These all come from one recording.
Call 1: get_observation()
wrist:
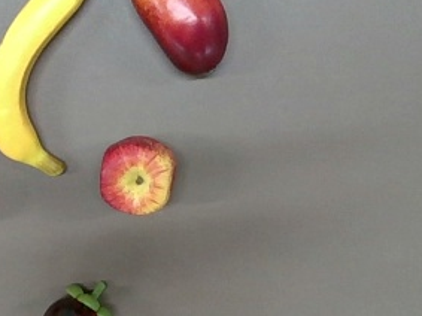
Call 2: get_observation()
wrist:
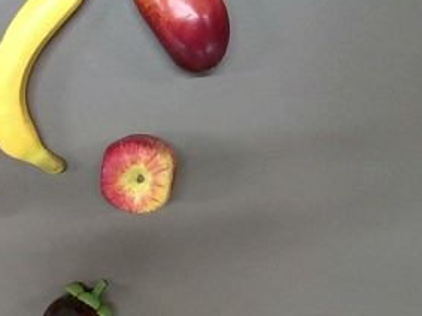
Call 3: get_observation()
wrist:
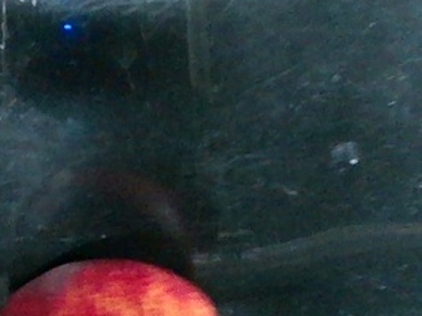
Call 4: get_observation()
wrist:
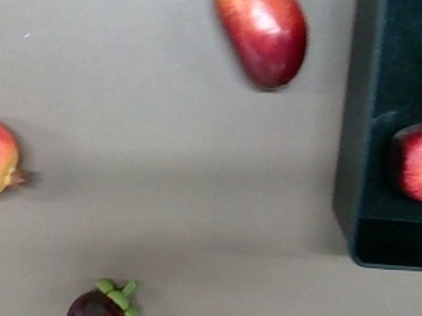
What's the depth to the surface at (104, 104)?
20.7 inches
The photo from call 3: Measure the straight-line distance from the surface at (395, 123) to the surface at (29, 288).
4.6 inches
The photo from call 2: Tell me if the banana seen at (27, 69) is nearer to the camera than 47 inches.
yep
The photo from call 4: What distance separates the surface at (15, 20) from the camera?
20.0 inches
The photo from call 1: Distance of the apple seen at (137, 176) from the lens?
19.2 inches
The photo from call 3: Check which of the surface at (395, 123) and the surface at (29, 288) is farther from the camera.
the surface at (395, 123)
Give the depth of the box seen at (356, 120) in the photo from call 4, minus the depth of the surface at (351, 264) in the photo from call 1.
-4.2 inches
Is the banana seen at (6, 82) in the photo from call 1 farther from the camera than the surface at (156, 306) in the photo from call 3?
yep
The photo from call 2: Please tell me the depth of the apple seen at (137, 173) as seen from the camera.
19.2 inches
